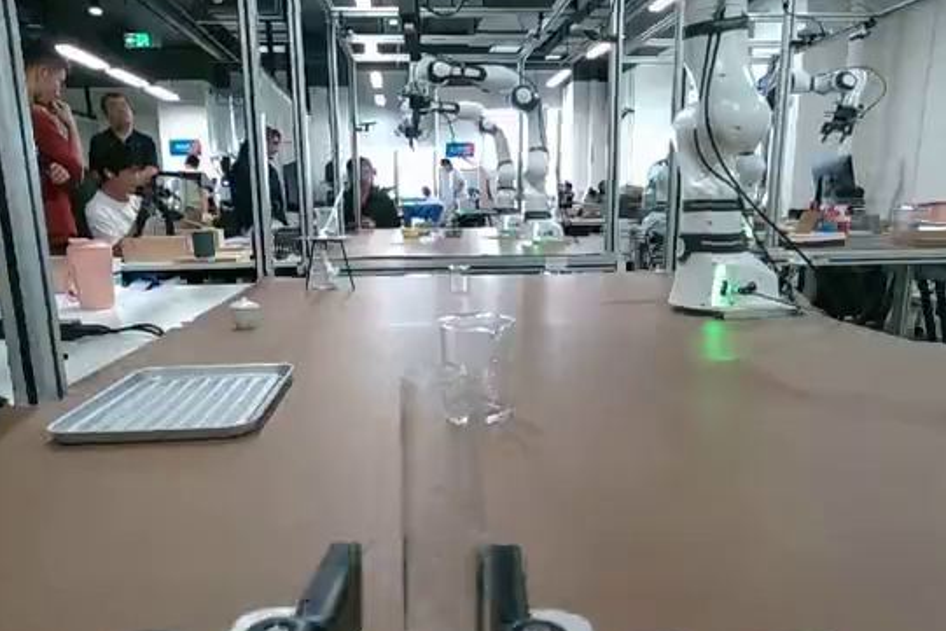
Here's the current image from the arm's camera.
- the test tube @ (438, 542) horizontal offset from tool tip: Right: 0.4 centimetres
- gripper-frame up/down to the test tube @ (438, 542): Up: 1.8 centimetres
